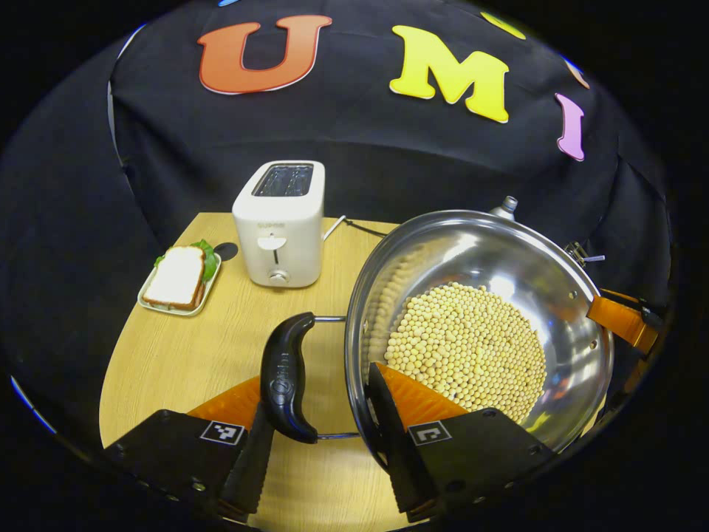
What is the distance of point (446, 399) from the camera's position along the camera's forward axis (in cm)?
9.6

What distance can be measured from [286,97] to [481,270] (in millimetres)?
516

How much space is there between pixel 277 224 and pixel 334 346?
198 millimetres

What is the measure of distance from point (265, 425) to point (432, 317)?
0.17m

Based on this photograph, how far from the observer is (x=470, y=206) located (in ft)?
2.09

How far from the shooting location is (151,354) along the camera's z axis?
23.0 centimetres

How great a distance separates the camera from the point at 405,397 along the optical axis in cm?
10.2

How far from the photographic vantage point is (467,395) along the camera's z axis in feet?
0.51

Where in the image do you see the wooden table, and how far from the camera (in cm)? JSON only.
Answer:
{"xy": [181, 355], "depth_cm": 24.7}

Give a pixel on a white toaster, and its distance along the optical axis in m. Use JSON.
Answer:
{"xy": [279, 222], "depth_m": 0.270}

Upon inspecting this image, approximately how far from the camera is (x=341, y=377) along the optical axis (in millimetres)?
276

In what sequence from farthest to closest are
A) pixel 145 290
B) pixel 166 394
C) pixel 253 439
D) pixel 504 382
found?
pixel 145 290 → pixel 166 394 → pixel 504 382 → pixel 253 439

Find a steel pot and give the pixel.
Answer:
(572, 318)

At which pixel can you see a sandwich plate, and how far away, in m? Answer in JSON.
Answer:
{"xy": [179, 279], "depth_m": 0.299}

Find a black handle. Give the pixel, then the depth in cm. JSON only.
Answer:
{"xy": [286, 377], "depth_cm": 10.3}

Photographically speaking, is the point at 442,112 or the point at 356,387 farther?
the point at 442,112

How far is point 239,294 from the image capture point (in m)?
0.34

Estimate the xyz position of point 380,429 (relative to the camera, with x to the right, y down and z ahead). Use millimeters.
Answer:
(15, 87, 86)

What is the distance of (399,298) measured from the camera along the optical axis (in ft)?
0.69

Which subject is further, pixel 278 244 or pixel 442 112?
pixel 442 112

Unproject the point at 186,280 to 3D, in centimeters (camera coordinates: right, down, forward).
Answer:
(-26.2, 2.5, 30.2)

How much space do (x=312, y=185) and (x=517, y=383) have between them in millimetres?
379
